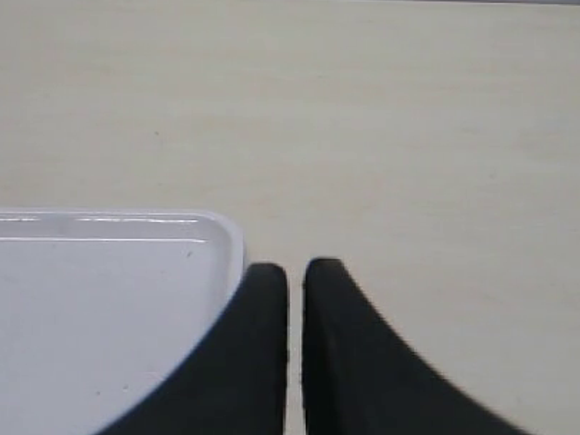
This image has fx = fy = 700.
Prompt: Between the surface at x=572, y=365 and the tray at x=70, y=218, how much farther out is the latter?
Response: roughly 0.056 m

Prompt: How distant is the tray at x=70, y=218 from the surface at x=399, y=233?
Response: roughly 0.193 m

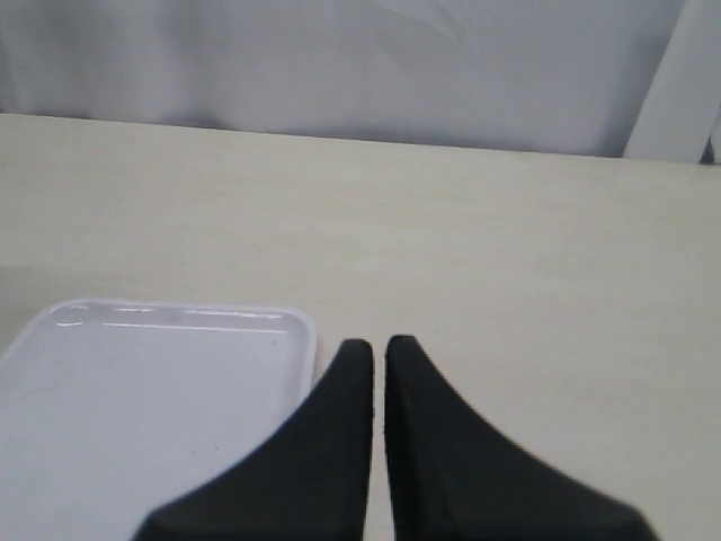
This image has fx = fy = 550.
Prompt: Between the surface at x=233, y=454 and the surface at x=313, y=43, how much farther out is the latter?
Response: roughly 0.344 m

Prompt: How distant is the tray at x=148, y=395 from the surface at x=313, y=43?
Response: roughly 0.469 m

